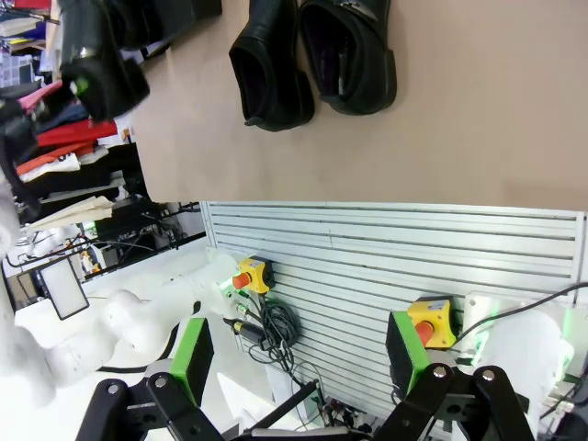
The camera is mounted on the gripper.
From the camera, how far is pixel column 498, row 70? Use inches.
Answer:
10.8 inches
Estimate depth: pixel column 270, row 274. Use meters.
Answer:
0.881 meters
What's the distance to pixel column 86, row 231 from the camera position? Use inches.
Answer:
102.1 inches
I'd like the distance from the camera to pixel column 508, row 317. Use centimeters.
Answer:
44.2 centimeters
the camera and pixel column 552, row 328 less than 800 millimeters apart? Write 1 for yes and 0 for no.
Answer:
1
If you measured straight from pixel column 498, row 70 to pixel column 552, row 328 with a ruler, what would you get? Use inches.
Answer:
14.9 inches
